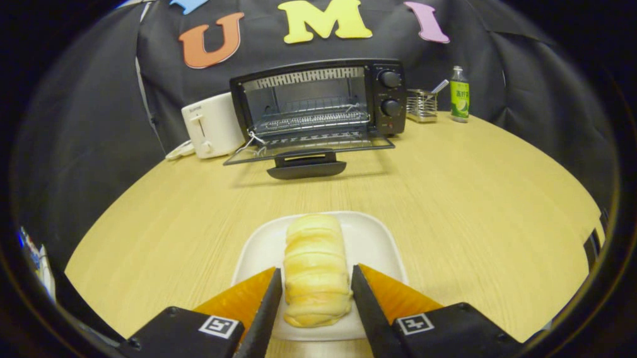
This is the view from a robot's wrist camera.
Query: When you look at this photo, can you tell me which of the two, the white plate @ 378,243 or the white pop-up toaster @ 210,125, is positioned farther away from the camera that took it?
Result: Looks like the white pop-up toaster.
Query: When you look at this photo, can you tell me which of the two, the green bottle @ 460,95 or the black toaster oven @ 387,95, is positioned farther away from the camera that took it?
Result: Looks like the green bottle.
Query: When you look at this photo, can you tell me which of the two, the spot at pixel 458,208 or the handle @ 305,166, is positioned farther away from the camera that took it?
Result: Looks like the handle @ 305,166.
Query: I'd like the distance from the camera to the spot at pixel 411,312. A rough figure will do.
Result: It's roughly 0.07 m from the lens.
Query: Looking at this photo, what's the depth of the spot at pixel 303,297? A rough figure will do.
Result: Looks like 0.11 m.
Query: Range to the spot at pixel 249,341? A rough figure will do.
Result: That's 0.06 m.
